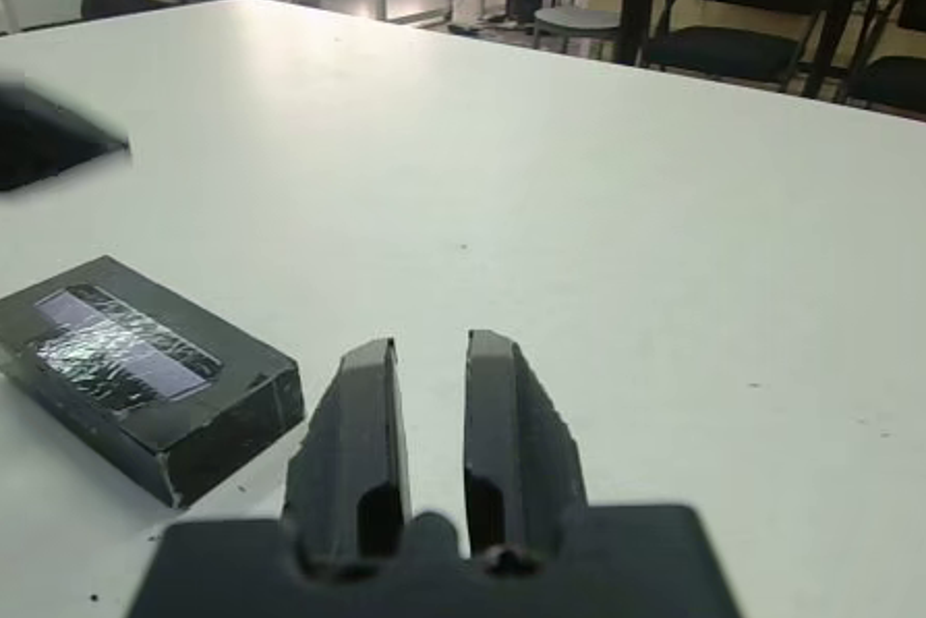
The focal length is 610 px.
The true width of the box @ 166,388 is 6.1 cm.
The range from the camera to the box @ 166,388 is 20.1 cm.
